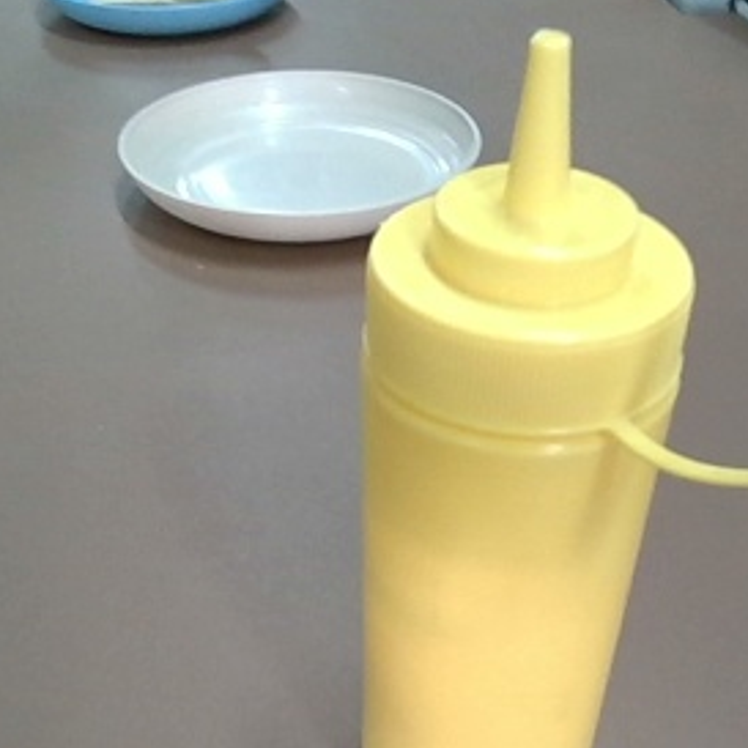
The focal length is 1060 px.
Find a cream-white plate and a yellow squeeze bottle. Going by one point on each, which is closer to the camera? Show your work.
Cream-white plate: pixel (294, 149), depth: about 61.3 cm
Yellow squeeze bottle: pixel (519, 532), depth: about 20.5 cm
Depths: 20.5 < 61.3
Answer: yellow squeeze bottle
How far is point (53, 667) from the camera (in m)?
0.338
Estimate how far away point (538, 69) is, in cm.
17.6
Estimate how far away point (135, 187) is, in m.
0.592
